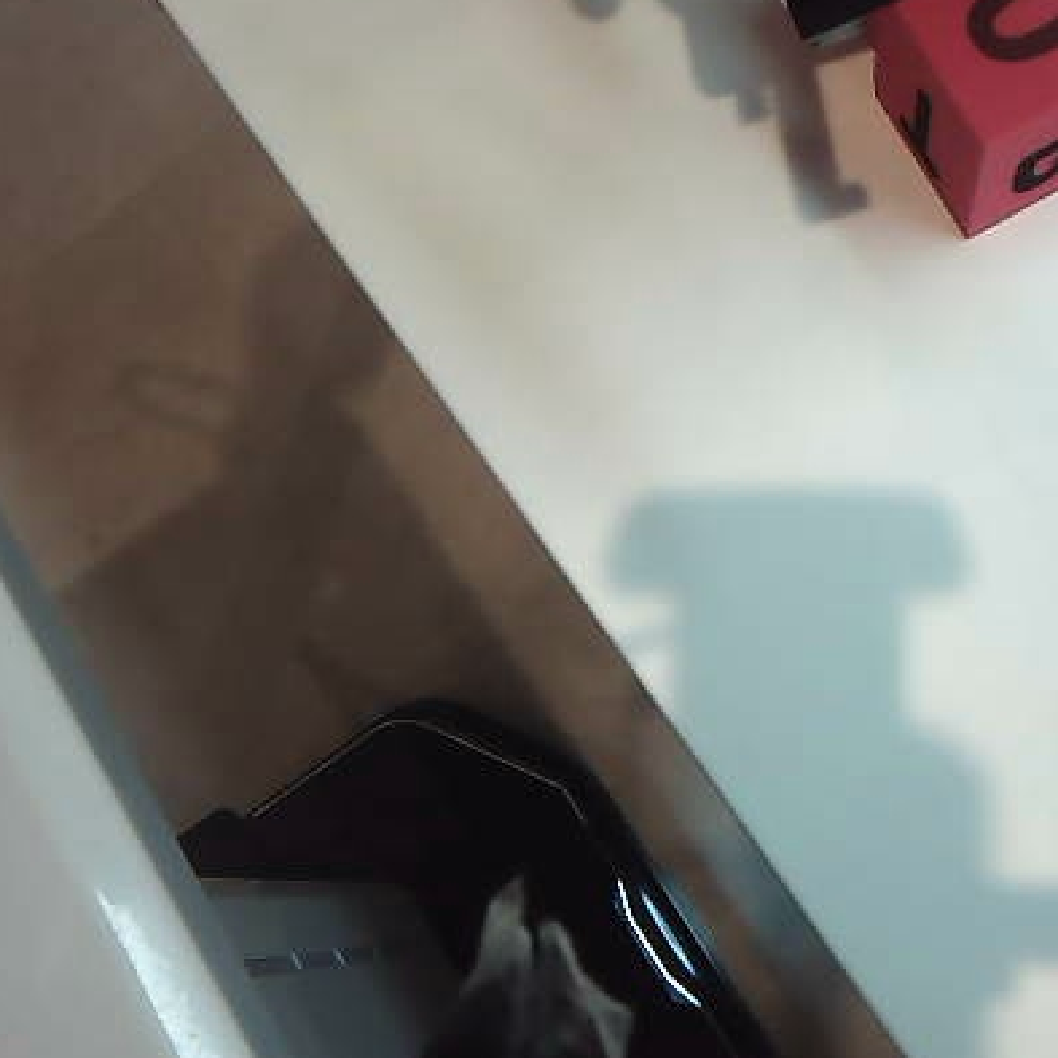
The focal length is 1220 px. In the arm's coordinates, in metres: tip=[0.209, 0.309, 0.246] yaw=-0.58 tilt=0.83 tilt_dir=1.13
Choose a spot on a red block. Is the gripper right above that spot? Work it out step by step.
Red block: at (1021, 46)
Spot straight below the gripper: (747, 879)
Gap right in the image ≈ 0.068 m
Gap up in the image ≈ 0.190 m
Image right, in the arm's axes = (cos(yaw), sin(yaw)) = (cos(-0.58), sin(-0.58)) = (0.836, -0.548)
Image up, in the arm's axes = (-sin(yaw), cos(yaw)) = (0.548, 0.836)
Move = gap right × image right + gap up × image up = 0.068 × (0.836, -0.548) + 0.190 × (0.548, 0.836) = (0.161, 0.122) m
Goal = tip + move = (0.209, 0.309) + (0.161, 0.122) = (0.370, 0.431) m
Length of the move = √(0.161² + 0.122²) = 0.202 m
Lined up (within 0.02 m)? 0.202 ≥ 0.02, so no
